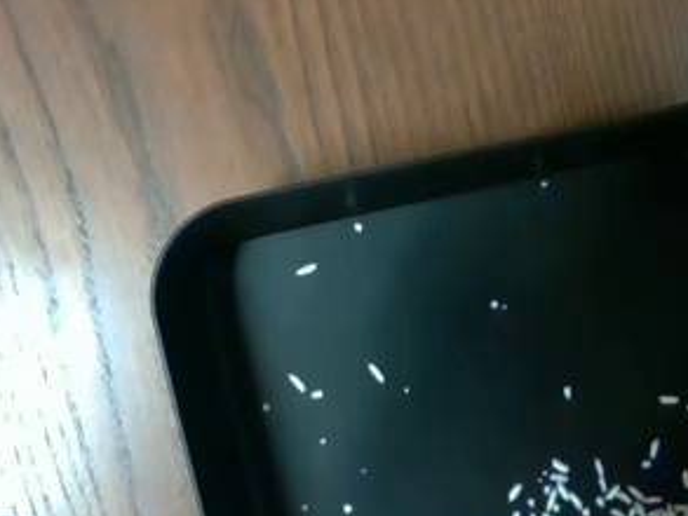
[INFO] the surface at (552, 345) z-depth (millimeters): 242
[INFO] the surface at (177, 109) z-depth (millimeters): 238
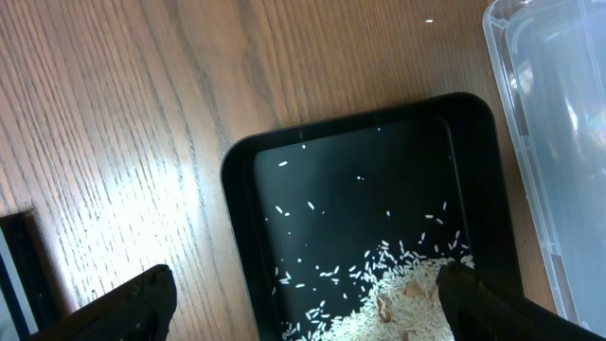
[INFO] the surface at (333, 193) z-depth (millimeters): 241
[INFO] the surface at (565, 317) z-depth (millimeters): 268
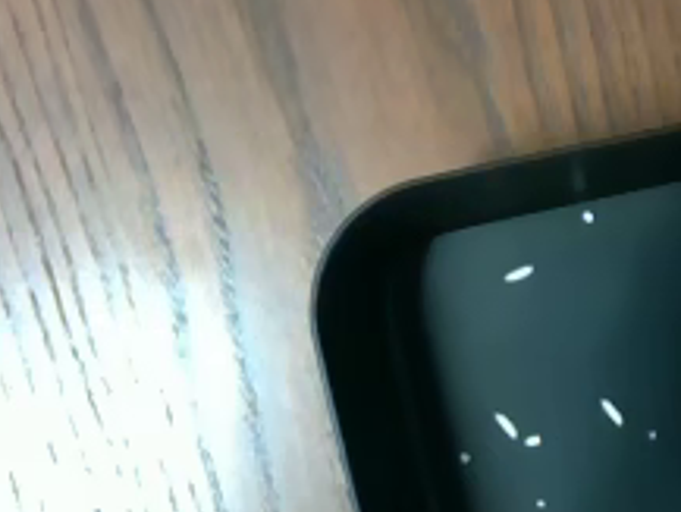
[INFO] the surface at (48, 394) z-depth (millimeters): 250
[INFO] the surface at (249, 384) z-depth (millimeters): 243
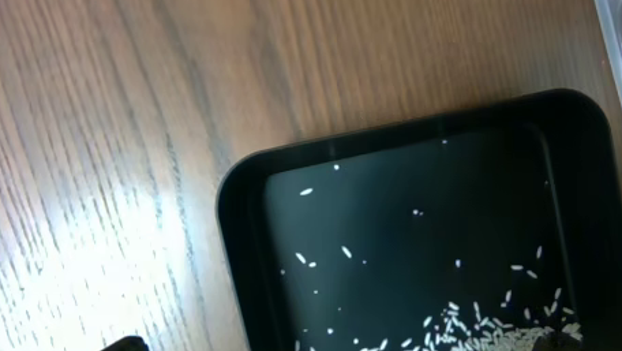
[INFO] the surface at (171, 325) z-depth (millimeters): 234
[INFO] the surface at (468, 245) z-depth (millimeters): 236
